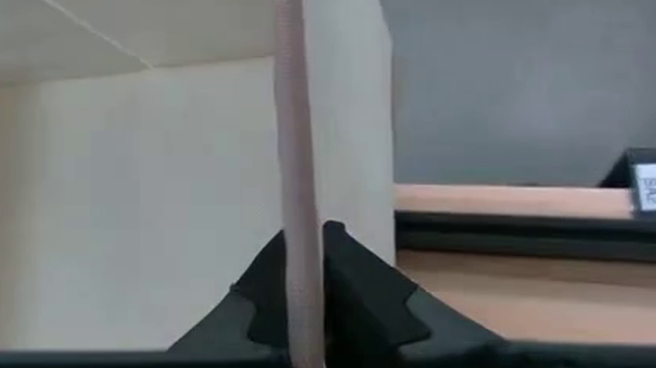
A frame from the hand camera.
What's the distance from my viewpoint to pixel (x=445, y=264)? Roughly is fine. about 31 cm
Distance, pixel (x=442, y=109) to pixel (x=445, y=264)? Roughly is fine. about 95 cm
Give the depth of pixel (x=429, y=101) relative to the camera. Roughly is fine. about 123 cm
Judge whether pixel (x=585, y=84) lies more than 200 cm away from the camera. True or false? false
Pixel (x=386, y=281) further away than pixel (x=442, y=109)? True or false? false
